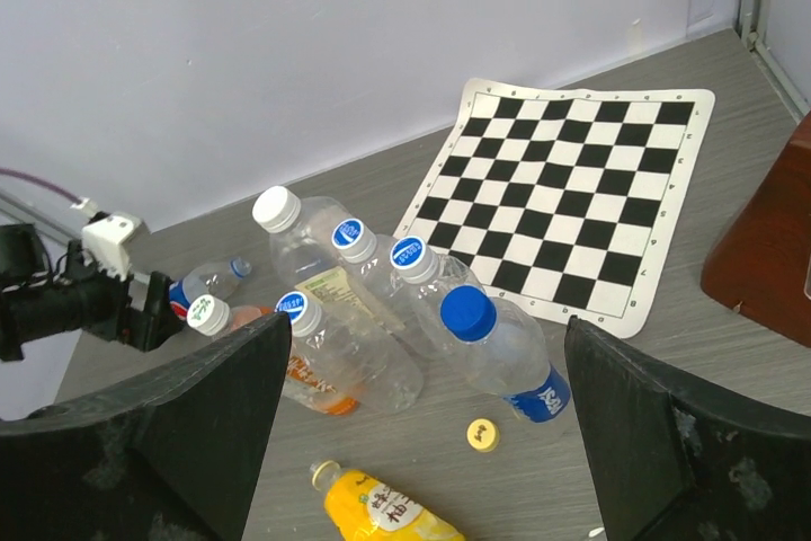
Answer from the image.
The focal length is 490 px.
Question: If a cloth is pulled across the picture starting from the left edge, which gets covered first: the yellow bottle seen at (373, 513) or the wooden metronome?
Answer: the yellow bottle

Question: Looking through the back of a transparency of this image, is the wooden metronome on the right or left of the blue cap seen at (469, 312)?
Answer: left

Question: To close the sideways distance to the yellow cap seen at (482, 428), should the arm shift right or left as seen by the wrist camera?
Answer: right

Question: Should a hand pushing the yellow cap seen at (482, 428) toward the gripper rest on its right side, camera's view?
Answer: yes

